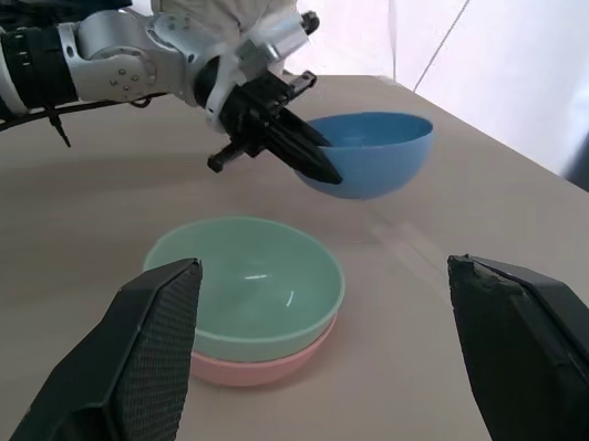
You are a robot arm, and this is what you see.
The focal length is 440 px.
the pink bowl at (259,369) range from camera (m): 0.27
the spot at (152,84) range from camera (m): 0.36
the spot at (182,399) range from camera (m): 0.08
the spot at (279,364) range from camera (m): 0.27
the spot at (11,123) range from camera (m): 0.34
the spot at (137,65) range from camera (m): 0.34
